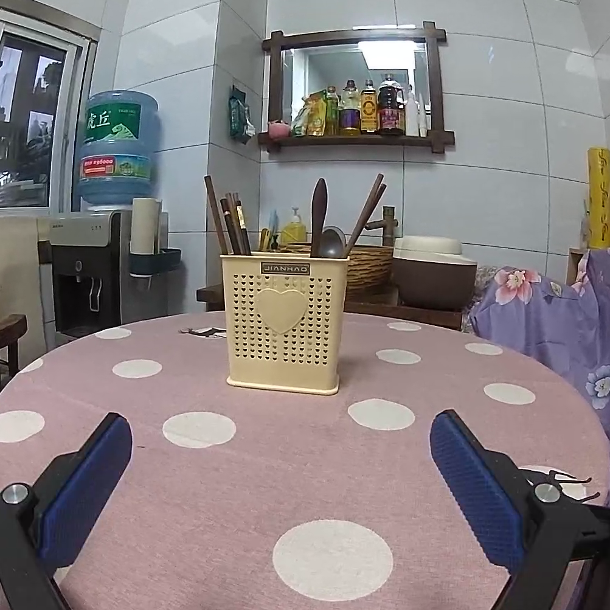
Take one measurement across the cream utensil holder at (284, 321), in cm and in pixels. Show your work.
Real size ≈ 13.0 cm
Edges: (226, 318), (341, 326)
Size in the image = √((341 − 226)² + (326 − 318)²) = 115 px
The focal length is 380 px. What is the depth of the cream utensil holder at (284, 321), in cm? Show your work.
Depth = focal length × real size / size in the image = 380 × 13.0 / 115 = 43.0 cm
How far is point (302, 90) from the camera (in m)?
1.383
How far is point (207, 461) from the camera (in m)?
0.282
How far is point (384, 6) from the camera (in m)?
1.160
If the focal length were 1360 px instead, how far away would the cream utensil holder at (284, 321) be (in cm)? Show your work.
Depth = focal length × real size / size in the image = 1360 × 13.0 / 115 = 153.7 cm
